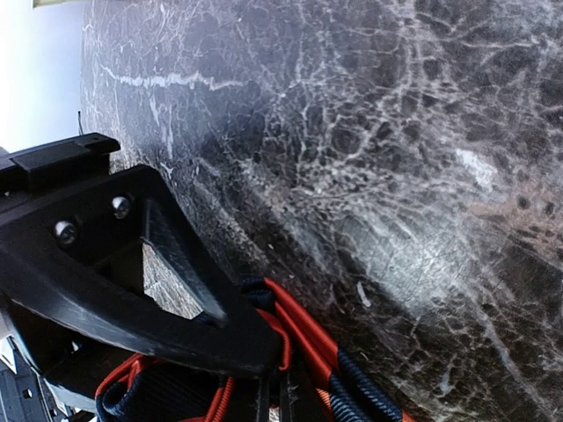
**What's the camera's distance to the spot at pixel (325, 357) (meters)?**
0.079 m

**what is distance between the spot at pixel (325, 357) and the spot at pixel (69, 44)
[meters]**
0.667 m

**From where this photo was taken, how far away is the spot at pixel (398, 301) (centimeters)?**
6.2 cm

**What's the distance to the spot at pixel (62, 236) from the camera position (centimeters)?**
6.8 cm

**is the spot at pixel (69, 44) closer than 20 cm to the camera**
No

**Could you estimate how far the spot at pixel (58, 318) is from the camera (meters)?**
0.058 m

